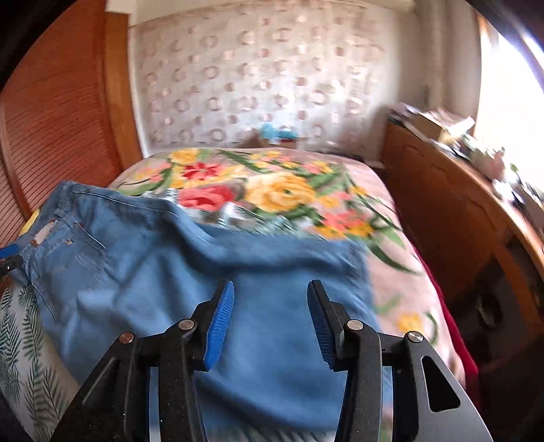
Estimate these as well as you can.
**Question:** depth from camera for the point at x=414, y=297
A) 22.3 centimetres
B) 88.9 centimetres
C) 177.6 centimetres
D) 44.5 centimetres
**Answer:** D) 44.5 centimetres

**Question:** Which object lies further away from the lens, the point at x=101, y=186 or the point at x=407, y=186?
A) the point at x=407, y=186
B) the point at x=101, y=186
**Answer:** A) the point at x=407, y=186

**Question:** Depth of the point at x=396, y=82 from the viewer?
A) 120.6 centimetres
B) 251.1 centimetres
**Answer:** A) 120.6 centimetres

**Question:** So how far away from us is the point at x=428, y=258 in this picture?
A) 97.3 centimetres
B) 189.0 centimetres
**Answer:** A) 97.3 centimetres

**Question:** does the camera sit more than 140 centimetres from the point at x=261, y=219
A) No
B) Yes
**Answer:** A) No

